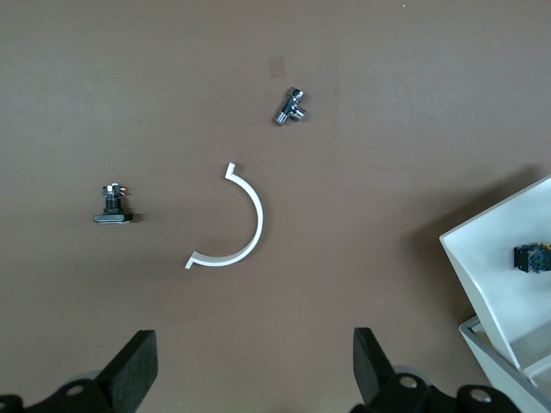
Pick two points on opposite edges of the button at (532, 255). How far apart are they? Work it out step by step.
Real size ~ 4.4 cm
Edges: (532, 243), (532, 271)
Size in the image = 271 - 243 = 28 px
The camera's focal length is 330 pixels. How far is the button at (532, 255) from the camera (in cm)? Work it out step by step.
Depth = focal length * real size / size in the image = 330 * 4.4 / 28 = 51.9 cm
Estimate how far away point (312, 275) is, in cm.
59.0
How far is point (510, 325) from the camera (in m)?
0.55
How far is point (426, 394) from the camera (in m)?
0.10
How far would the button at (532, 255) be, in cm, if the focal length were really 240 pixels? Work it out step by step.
Depth = focal length * real size / size in the image = 240 * 4.4 / 28 = 37.7 cm
